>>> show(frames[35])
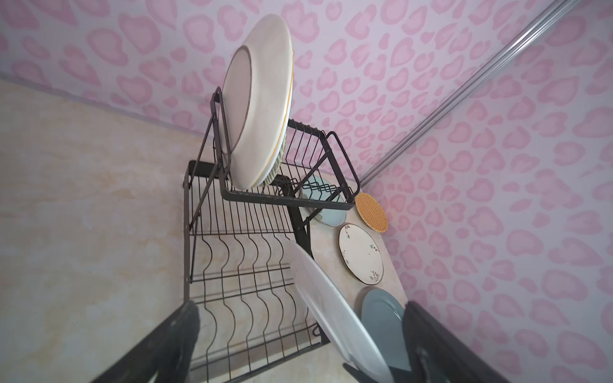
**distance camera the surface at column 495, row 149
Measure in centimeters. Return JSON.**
{"value_cm": 66.8}

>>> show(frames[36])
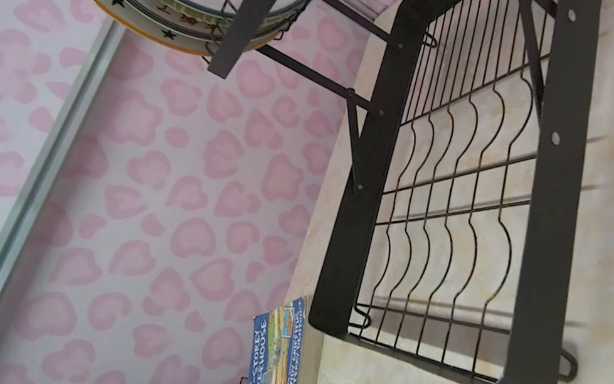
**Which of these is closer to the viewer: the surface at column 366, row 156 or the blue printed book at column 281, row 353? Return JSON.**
{"value": "surface at column 366, row 156"}

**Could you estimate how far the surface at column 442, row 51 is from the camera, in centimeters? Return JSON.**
{"value_cm": 50.5}

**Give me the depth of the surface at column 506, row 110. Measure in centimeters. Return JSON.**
{"value_cm": 37.4}

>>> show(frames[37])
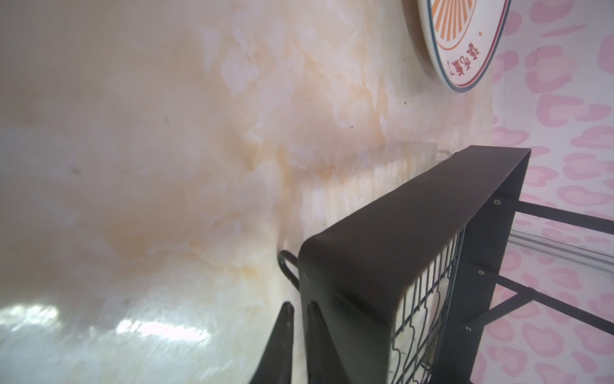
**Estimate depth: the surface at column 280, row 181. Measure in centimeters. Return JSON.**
{"value_cm": 11.9}

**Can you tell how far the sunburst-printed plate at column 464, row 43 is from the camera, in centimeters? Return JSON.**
{"value_cm": 21.1}

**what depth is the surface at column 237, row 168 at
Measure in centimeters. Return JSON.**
{"value_cm": 10.1}

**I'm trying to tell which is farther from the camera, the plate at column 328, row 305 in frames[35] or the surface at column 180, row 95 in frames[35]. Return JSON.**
{"value": "surface at column 180, row 95 in frames[35]"}

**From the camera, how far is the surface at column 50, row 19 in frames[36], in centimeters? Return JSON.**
{"value_cm": 78.1}

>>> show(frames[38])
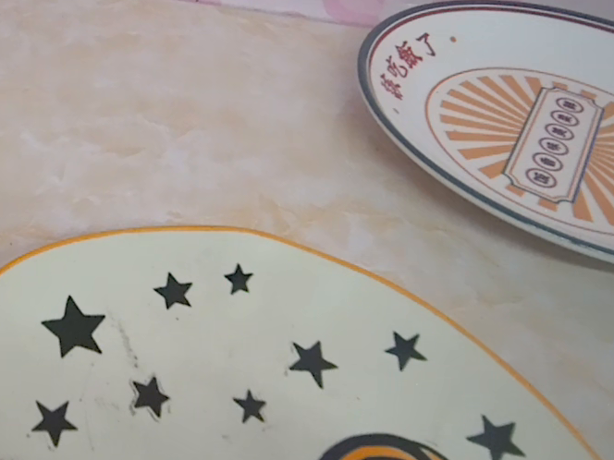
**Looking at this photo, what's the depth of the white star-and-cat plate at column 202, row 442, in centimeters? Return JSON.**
{"value_cm": 21.1}

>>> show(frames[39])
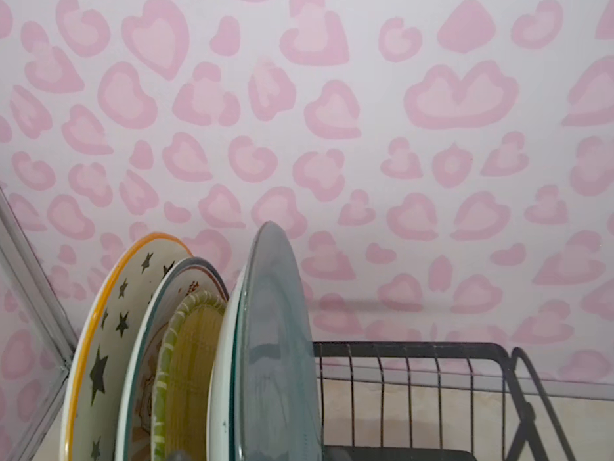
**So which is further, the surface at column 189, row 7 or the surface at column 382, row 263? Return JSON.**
{"value": "surface at column 382, row 263"}

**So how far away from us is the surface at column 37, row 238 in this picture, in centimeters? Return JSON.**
{"value_cm": 61.4}

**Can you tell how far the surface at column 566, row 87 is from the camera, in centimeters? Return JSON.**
{"value_cm": 44.6}

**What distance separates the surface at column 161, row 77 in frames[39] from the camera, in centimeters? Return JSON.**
{"value_cm": 46.8}

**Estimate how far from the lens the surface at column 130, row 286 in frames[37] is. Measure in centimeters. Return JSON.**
{"value_cm": 8.4}

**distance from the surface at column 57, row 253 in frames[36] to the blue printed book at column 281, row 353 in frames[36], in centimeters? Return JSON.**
{"value_cm": 38.8}

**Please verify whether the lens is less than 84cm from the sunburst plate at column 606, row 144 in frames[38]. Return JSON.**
{"value": true}

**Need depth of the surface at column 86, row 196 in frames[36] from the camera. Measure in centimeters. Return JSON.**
{"value_cm": 79.0}

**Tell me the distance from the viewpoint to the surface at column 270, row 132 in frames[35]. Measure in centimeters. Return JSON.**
{"value_cm": 22.9}

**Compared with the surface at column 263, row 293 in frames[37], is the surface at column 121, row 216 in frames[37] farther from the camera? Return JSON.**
{"value": false}

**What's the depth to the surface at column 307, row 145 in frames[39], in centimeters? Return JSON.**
{"value_cm": 50.0}

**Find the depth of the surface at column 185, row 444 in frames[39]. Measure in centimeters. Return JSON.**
{"value_cm": 22.8}

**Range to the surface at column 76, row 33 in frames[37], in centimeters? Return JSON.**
{"value_cm": 6.2}

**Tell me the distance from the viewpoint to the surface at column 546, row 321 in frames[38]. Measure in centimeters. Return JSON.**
{"value_cm": 30.1}

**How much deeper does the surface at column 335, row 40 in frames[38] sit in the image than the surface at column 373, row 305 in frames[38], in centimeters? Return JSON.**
{"value_cm": 16.7}

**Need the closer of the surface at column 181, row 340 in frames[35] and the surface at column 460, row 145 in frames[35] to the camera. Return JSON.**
{"value": "surface at column 181, row 340 in frames[35]"}

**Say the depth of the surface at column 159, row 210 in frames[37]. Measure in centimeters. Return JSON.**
{"value_cm": 8.5}

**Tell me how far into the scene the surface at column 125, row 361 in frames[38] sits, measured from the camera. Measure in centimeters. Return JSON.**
{"value_cm": 21.9}

